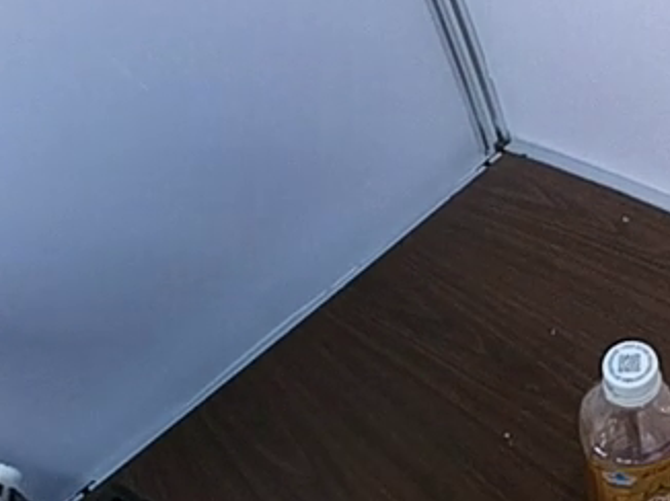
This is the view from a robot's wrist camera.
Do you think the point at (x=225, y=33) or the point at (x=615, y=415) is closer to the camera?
point at (x=615, y=415)
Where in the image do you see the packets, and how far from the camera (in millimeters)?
Not in frame.
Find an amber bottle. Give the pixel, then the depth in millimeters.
(x=638, y=460), 339 millimetres
